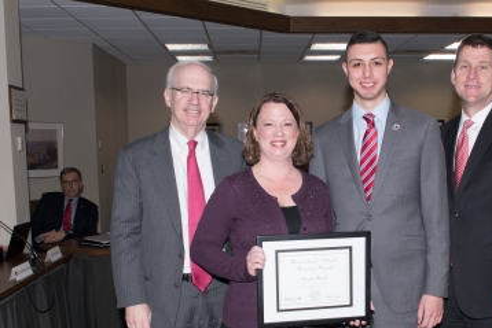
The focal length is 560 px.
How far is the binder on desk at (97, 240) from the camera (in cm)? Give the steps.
Edges: (79, 242), (110, 239)
Actual size ≈ 27.8 cm
Size in pixels = √((110 − 79)² + (242 − 239)²) = 31 px
Distance from the camera = focal length × actual size ÷ size in pixels = 560 × 27.8 ÷ 31 = 502.2 cm
